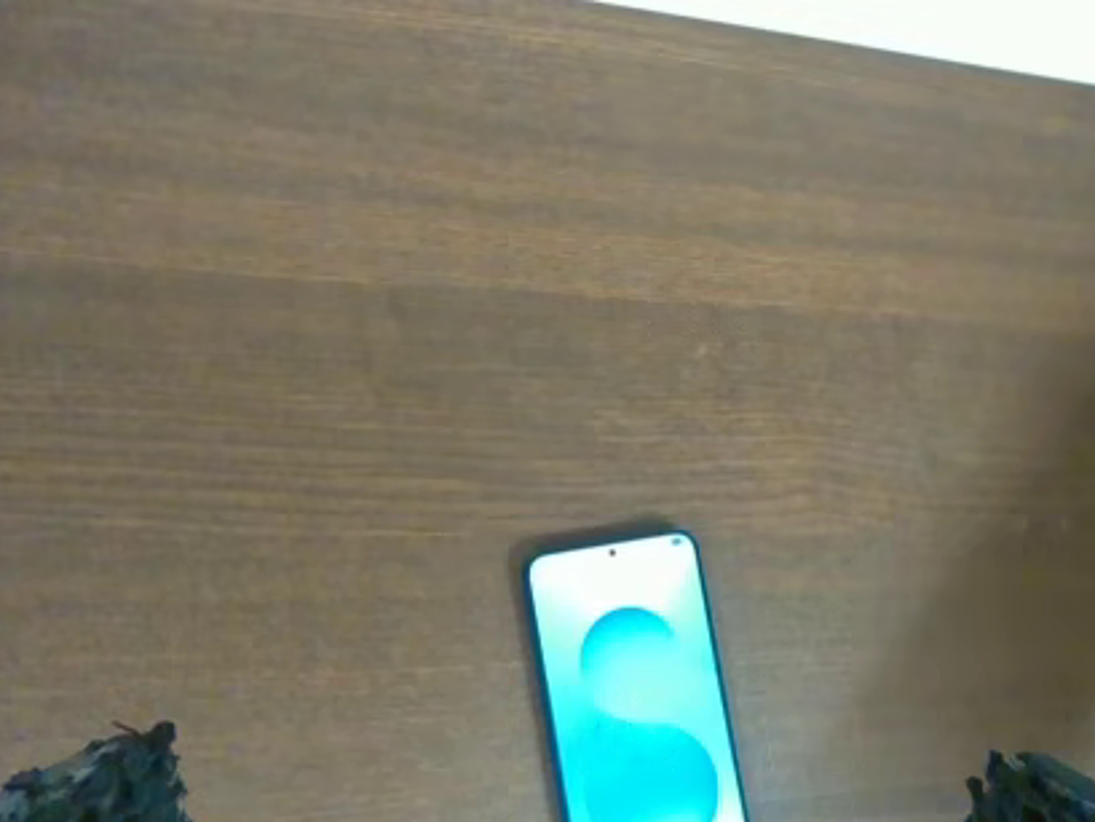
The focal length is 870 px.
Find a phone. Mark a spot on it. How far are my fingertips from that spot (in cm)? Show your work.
Where the fingertips would meet: at (587, 791), depth ≈ 9.5 cm
Phone: at (622, 614), depth ≈ 35.6 cm
Forward = object depth − fingertip depth = 35.6 − 9.5 = 26.1 cm
Right of the fingertips ≈ 1.2 cm
Down from the fingertips ≈ 2.0 cm
Straight-line distance = √(forward² + right² + down²) = √(26.1² + 1.2² + 2.0²) = 26.2 cm
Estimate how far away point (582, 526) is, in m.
0.368
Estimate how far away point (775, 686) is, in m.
0.379
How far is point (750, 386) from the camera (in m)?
0.400
